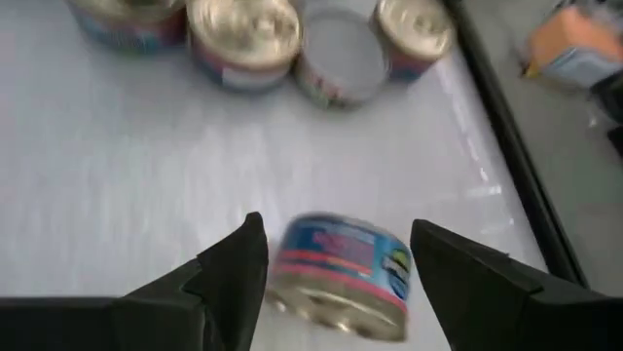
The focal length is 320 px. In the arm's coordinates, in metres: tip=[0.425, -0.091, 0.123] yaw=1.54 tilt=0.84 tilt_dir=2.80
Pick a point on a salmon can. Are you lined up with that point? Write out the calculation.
Salmon can: at (139, 25)
Where the gripper would land if lowered straight down: (308, 252)
Gap right in the image: about -0.109 m
Gap up in the image: about 0.151 m
Image right, in the arm's axes = (cos(yaw), sin(yaw)) = (cos(1.54), sin(1.54)) = (0.031, 1.000)
Image up, in the arm's axes = (-sin(yaw), cos(yaw)) = (-1.000, 0.031)
Move = gap right * image right + gap up * image up = -0.109 * (0.031, 1.000) + 0.151 * (-1.000, 0.031) = (-0.154, -0.104) m
Target = tip + move = (0.425, -0.091) + (-0.154, -0.104) = (0.271, -0.195) m
Distance to move = sqrt((-0.154)^2 + (-0.104)^2) = 0.186 m
Lined up (within 0.02 m)? 0.186 >= 0.02, so no
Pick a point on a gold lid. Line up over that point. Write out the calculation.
Gold lid: at (414, 19)
Where the gripper would land if lowered straight down: (308, 252)
Gap right in the image: about 0.115 m
Gap up in the image: about 0.237 m
Image right, in the arm's axes = (cos(yaw), sin(yaw)) = (cos(1.54), sin(1.54)) = (0.031, 1.000)
Image up, in the arm's axes = (-sin(yaw), cos(yaw)) = (-1.000, 0.031)
Move = gap right * image right + gap up * image up = 0.115 * (0.031, 1.000) + 0.237 * (-1.000, 0.031) = (-0.233, 0.122) m
Target = tip + move = (0.425, -0.091) + (-0.233, 0.122) = (0.192, 0.031) m
Distance to move = sqrt((-0.233)^2 + 0.122^2) = 0.263 m
Already lined up (within 0.02 m)? 0.263 >= 0.02, so no
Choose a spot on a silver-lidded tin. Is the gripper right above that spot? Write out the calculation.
Silver-lidded tin: at (343, 66)
Where the gripper would land if lowered straight down: (308, 252)
Gap right in the image: about 0.042 m
Gap up in the image: about 0.163 m
Image right, in the arm's axes = (cos(yaw), sin(yaw)) = (cos(1.54), sin(1.54)) = (0.031, 1.000)
Image up, in the arm's axes = (-sin(yaw), cos(yaw)) = (-1.000, 0.031)
Move = gap right * image right + gap up * image up = 0.042 * (0.031, 1.000) + 0.163 * (-1.000, 0.031) = (-0.162, 0.047) m
Target = tip + move = (0.425, -0.091) + (-0.162, 0.047) = (0.263, -0.044) m
Distance to move = sqrt((-0.162)^2 + 0.047^2) = 0.169 m
Lined up (within 0.02 m)? 0.169 >= 0.02, so no
